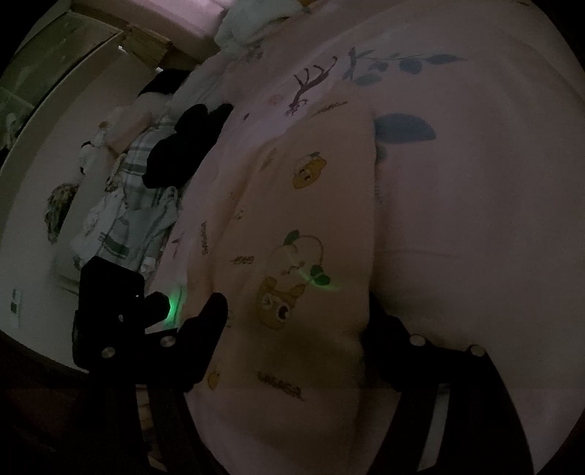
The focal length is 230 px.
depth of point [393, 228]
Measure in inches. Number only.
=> 4.5
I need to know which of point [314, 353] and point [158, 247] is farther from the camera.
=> point [158, 247]
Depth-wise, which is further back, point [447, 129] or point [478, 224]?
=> point [447, 129]
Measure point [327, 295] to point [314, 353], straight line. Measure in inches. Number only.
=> 1.0
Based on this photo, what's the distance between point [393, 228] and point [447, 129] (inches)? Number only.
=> 3.1
